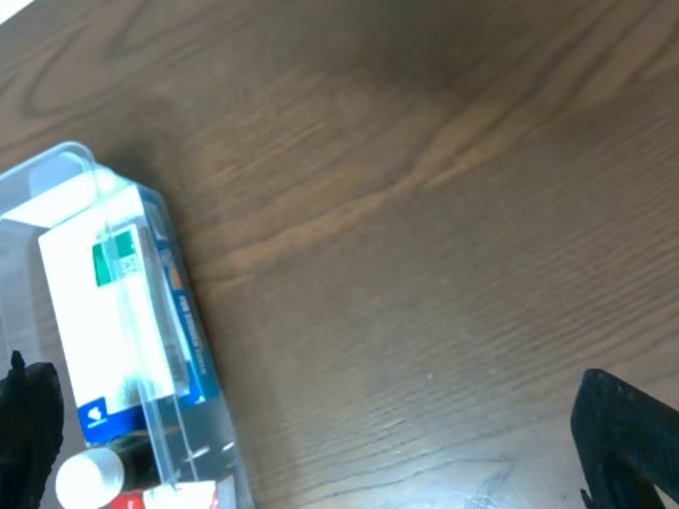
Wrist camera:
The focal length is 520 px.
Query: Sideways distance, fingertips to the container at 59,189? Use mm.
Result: 186 mm to the left
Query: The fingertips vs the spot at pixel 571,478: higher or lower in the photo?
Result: higher
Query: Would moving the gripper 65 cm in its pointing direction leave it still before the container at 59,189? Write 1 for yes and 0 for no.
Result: 0
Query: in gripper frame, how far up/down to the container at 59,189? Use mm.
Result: 63 mm down
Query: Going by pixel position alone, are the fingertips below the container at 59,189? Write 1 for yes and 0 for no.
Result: 1
